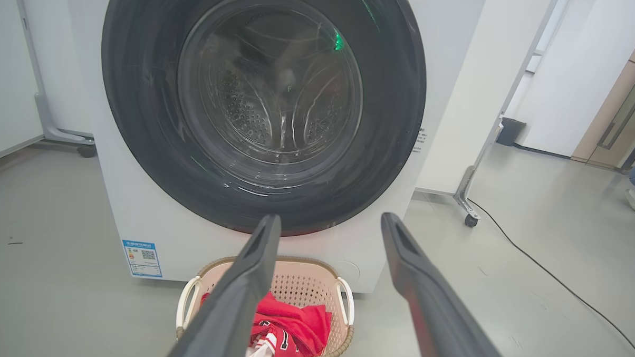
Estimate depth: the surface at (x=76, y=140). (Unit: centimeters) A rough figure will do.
101 centimeters

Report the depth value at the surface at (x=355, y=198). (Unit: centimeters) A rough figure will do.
45 centimeters

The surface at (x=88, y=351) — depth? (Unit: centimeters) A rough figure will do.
41 centimeters

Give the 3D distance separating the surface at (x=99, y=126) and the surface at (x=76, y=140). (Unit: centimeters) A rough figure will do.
84 centimeters

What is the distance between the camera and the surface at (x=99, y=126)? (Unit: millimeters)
418 millimeters

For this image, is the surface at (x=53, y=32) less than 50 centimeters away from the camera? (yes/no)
No

